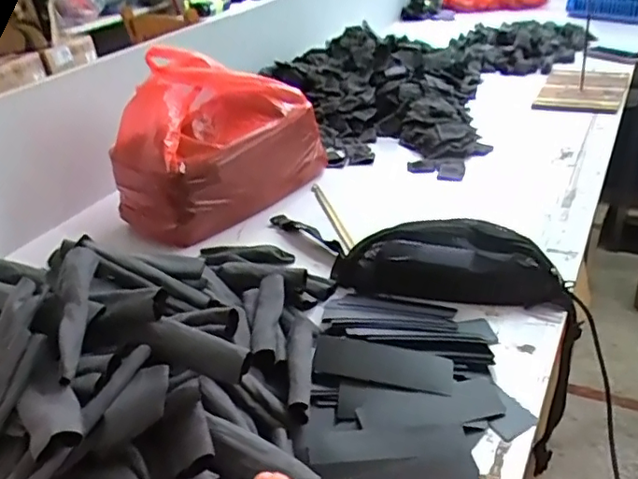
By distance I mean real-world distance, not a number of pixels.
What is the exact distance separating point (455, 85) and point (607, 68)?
0.376m

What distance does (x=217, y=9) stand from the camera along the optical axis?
273.6 centimetres

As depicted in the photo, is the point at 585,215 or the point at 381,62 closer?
the point at 585,215

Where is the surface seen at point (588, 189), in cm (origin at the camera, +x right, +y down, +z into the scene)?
(46.7, -8.6, 99.3)

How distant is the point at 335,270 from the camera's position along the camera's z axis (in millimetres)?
820

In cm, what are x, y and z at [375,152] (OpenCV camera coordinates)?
(11.9, -18.1, 120.1)

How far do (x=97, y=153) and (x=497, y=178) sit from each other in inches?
32.36

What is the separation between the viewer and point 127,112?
96.5 centimetres

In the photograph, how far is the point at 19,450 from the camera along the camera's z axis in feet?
1.414

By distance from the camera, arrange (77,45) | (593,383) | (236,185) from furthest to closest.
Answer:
(77,45)
(593,383)
(236,185)

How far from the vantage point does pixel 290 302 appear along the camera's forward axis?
747 mm

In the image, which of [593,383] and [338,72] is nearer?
[338,72]

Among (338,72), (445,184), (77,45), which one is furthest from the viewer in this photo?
(77,45)

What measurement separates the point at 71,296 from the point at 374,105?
3.114 feet

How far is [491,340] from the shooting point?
0.681 m

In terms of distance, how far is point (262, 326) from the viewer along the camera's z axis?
0.675m

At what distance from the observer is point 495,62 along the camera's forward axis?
1.518 m

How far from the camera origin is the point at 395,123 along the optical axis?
4.113 ft

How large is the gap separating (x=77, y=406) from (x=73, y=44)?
101.47 inches

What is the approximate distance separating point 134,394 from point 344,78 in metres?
1.078

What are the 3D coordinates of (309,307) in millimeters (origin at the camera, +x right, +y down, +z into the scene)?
(-12, 91, 769)

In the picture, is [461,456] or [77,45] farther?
[77,45]

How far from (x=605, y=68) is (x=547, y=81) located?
5.24 inches
